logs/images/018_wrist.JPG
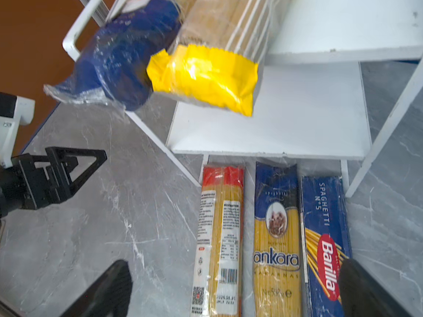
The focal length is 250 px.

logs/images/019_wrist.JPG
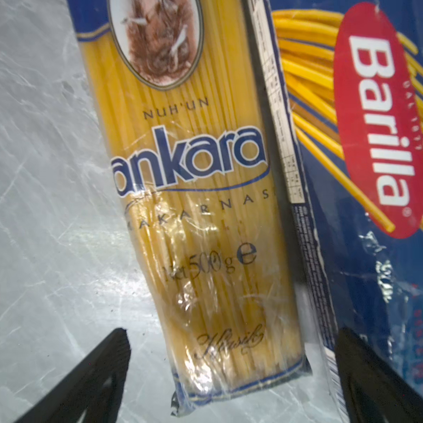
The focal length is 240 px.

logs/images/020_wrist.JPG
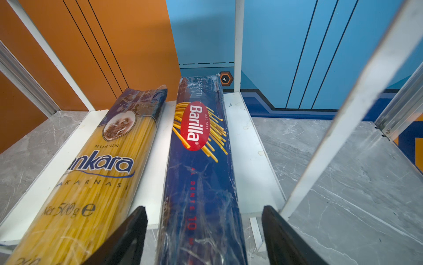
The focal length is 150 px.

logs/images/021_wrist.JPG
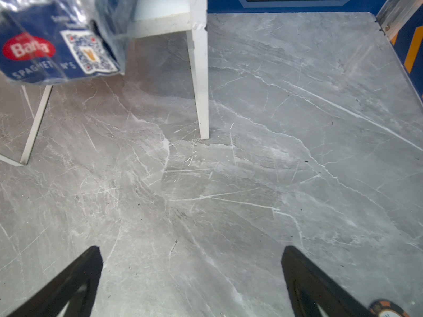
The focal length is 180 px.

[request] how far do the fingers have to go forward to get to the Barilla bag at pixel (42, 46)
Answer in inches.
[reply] 1.4 in
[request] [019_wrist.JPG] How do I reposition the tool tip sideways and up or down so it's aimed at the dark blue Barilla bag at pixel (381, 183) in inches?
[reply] 2.2 in to the right, 2.1 in up
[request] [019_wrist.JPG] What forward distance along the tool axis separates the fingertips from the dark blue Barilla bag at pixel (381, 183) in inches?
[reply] 0.9 in
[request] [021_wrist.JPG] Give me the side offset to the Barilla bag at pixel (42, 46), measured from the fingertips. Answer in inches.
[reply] 3.0 in to the left
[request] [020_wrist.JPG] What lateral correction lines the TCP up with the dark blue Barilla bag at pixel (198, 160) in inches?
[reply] 0.3 in to the left
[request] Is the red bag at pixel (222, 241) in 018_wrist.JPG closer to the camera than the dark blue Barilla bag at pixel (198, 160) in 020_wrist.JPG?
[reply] No
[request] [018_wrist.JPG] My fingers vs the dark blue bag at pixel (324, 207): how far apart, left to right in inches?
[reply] 5.6 in to the right
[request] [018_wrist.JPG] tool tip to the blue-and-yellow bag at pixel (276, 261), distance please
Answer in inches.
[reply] 13.5 in
